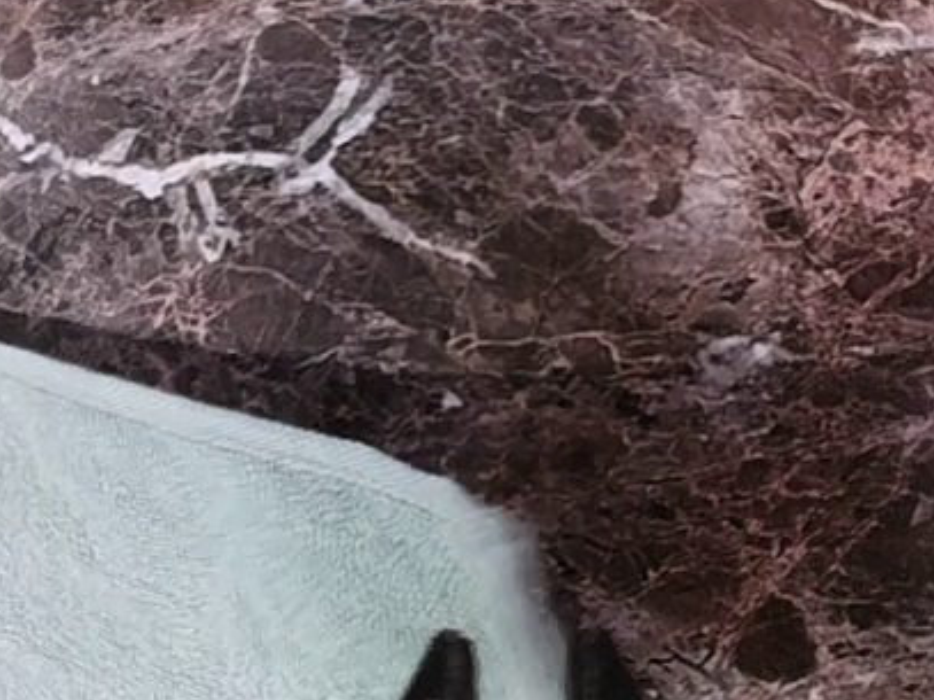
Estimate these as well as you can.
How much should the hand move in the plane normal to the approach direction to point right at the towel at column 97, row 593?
Shift 10.1 cm left and 5.3 cm down.
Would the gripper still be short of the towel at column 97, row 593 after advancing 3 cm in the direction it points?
yes
